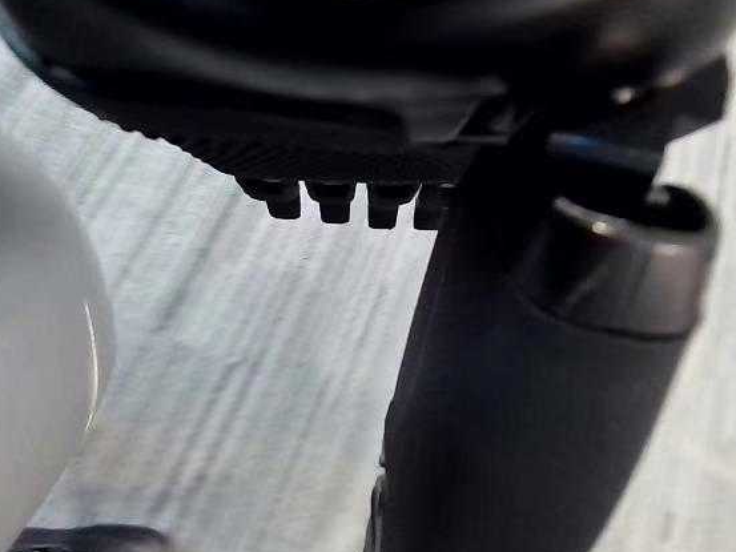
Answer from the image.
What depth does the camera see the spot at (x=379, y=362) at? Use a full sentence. Measured from the camera, the spot at (x=379, y=362) is 0.592 m away.
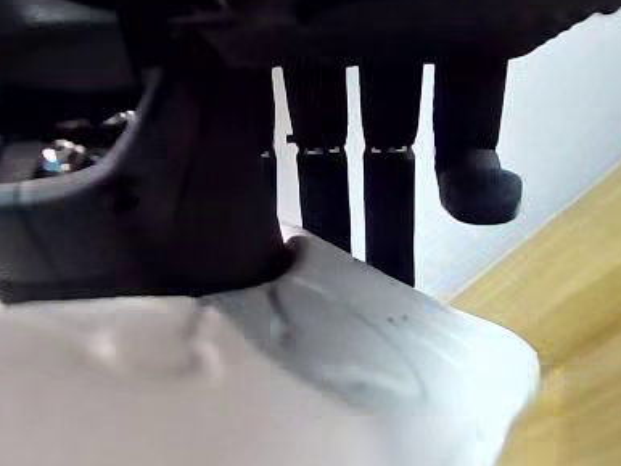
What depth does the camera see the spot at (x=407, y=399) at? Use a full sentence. Measured from the camera, the spot at (x=407, y=399) is 0.063 m away.
